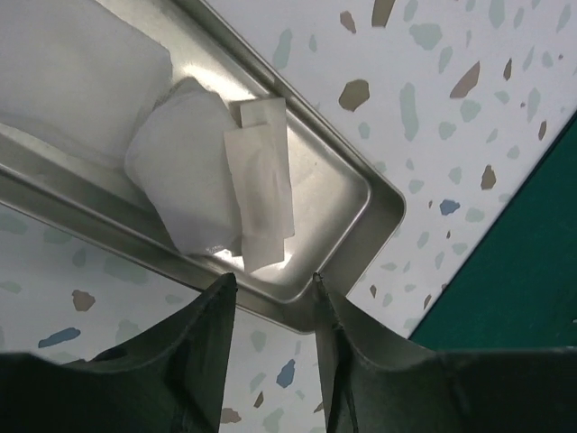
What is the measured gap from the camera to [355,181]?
0.642 feet

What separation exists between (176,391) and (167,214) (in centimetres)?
9.2

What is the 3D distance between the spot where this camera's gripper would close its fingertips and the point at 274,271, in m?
0.044

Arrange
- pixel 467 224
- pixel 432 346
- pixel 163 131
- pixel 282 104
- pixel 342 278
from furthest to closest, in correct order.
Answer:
pixel 432 346
pixel 467 224
pixel 342 278
pixel 282 104
pixel 163 131

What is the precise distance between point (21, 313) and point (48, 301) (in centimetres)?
1.0

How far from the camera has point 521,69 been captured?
0.223 metres

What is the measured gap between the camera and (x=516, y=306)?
12.52 inches

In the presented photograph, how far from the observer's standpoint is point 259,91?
0.512 ft

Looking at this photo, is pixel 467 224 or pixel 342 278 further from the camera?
pixel 467 224

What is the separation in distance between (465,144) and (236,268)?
0.163 metres

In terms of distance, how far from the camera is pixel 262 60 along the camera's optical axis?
153mm

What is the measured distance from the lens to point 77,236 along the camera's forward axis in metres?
0.137

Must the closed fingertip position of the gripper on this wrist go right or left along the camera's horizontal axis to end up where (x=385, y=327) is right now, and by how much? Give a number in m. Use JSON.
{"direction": "right", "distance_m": 0.031}

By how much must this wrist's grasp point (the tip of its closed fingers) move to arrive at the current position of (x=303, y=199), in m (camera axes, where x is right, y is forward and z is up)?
(0.013, 0.036, 0.035)

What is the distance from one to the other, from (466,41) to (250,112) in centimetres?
13.6

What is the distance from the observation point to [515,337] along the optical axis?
1.111 feet

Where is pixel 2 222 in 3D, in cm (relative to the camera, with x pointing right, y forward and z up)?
(-10.9, 13.0, -0.1)

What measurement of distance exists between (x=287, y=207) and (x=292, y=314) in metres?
0.066

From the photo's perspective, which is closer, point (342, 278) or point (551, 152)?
point (342, 278)

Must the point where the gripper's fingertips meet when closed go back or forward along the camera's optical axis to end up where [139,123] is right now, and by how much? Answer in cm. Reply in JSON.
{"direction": "back", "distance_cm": 2.0}

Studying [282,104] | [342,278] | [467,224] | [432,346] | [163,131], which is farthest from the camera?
[432,346]

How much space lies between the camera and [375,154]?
19.6 centimetres

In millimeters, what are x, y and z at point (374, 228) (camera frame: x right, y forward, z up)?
(44, 193, -5)

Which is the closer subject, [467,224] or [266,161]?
[266,161]

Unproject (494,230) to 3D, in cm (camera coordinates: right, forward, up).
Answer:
(15.2, 26.5, -0.8)

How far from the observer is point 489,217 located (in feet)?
0.854

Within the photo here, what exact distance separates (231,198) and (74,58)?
7.5 centimetres
